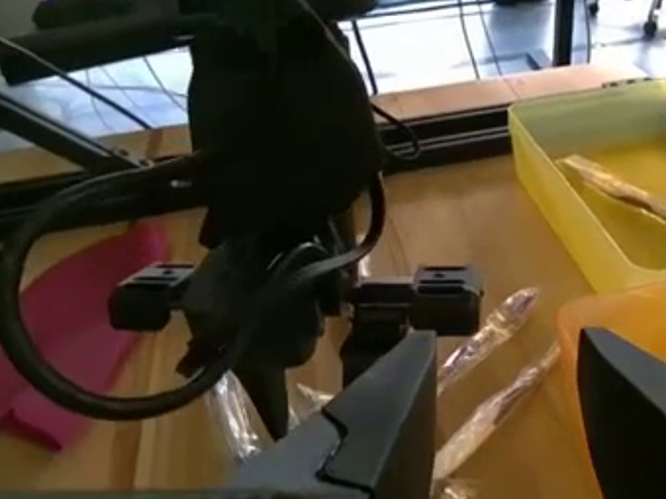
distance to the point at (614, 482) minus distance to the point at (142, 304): -24.5 centimeters
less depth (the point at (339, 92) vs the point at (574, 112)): The point at (339, 92)
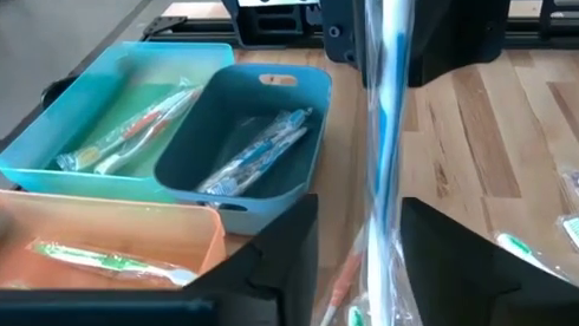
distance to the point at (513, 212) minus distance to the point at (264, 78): -10.7 centimeters
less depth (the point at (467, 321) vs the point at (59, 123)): The point at (467, 321)
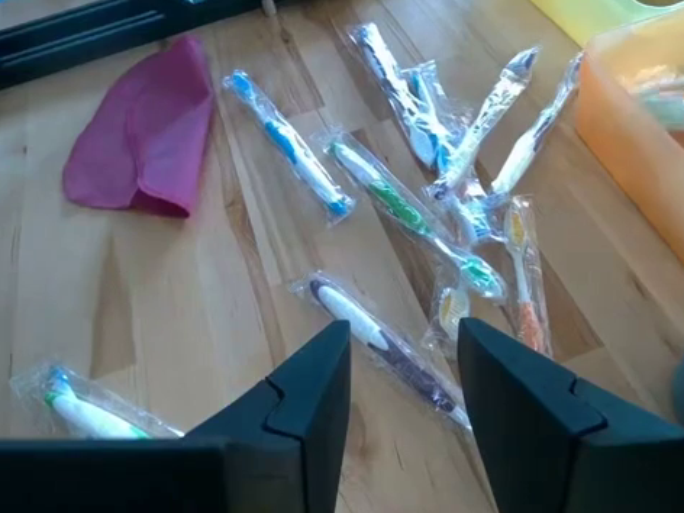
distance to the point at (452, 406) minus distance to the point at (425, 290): -4.2 centimeters
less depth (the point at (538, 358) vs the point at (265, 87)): The point at (538, 358)
